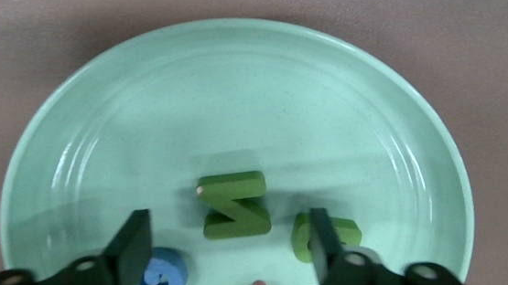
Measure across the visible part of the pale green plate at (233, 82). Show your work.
True size ~ 17.8 cm
Edge pixels: (9, 164), (463, 164)
Apparent size = 463 - 9 = 454 px
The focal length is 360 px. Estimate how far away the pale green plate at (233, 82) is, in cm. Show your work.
Distance = focal length * true size / apparent size = 360 * 17.8 / 454 = 14.1 cm
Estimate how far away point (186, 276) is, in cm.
17.2
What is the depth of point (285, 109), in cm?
15.5
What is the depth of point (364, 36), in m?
0.151
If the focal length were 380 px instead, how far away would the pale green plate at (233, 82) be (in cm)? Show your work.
Distance = focal length * true size / apparent size = 380 * 17.8 / 454 = 14.9 cm
